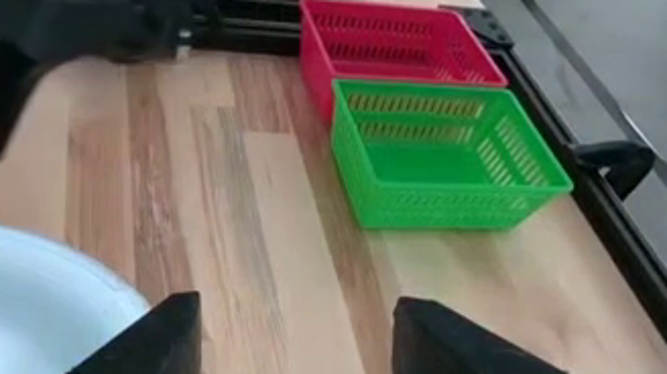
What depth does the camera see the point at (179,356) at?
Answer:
Its depth is about 8.2 centimeters.
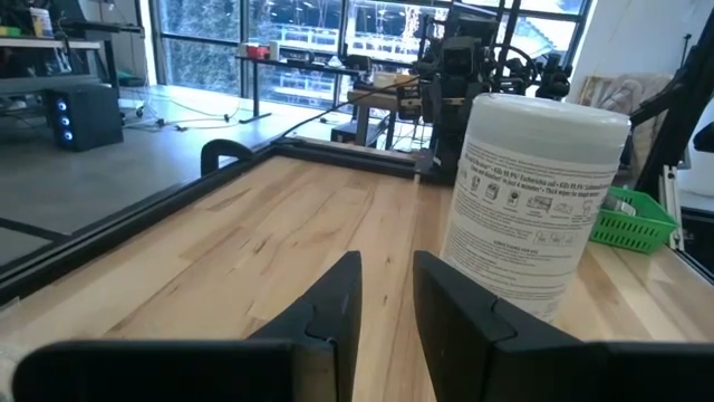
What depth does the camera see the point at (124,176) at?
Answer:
Its depth is about 277.0 centimeters.
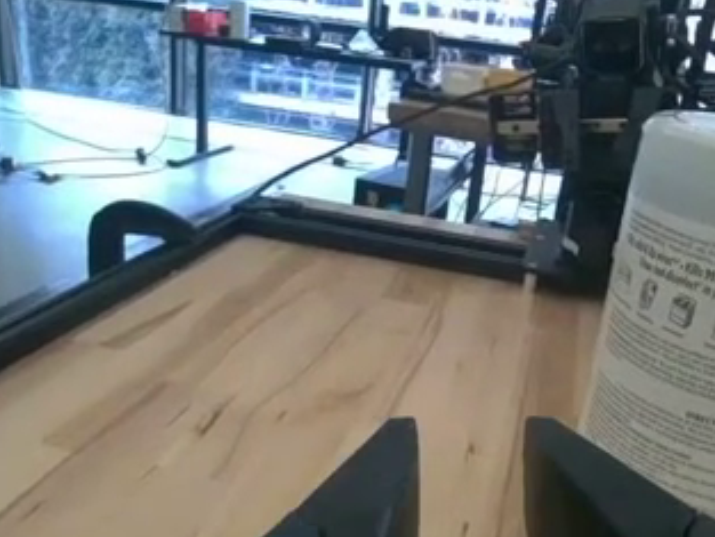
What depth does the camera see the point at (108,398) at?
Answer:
Its depth is about 46.4 centimeters.
